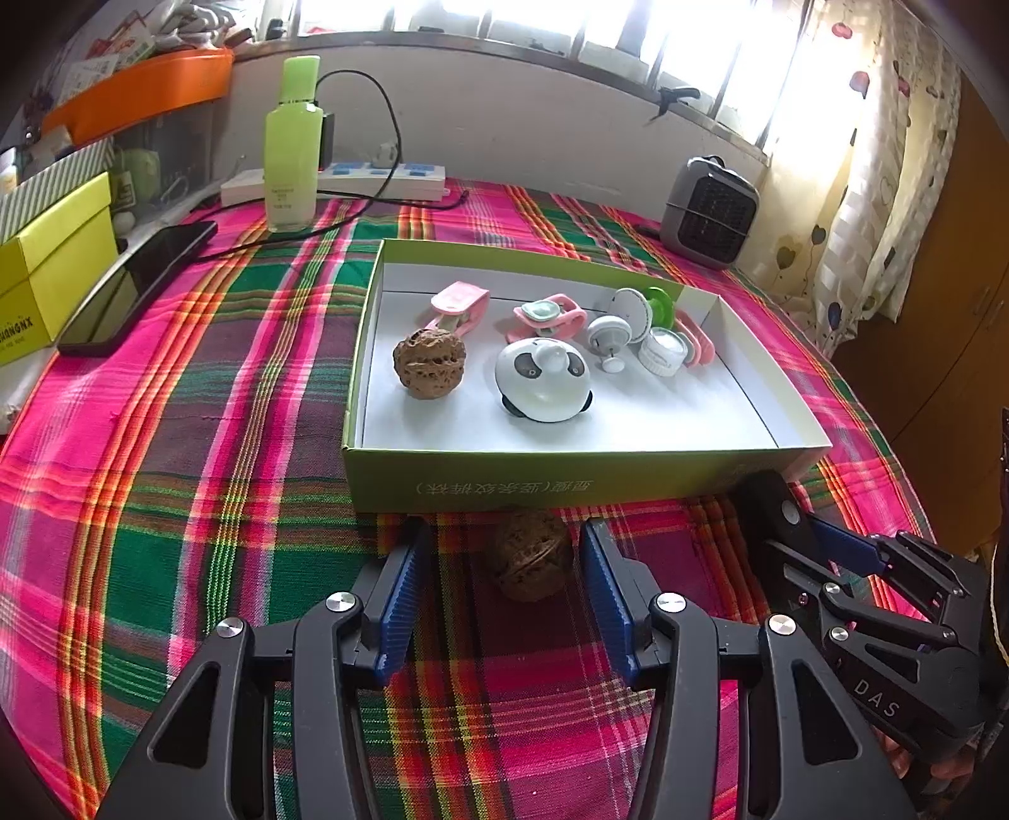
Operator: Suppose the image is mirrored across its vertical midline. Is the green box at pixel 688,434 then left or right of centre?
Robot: Left.
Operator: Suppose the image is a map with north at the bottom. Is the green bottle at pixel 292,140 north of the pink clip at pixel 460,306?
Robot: No.
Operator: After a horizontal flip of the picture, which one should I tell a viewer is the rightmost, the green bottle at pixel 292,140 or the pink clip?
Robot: The green bottle.
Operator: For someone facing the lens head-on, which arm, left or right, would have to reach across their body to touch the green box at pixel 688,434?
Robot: Right.
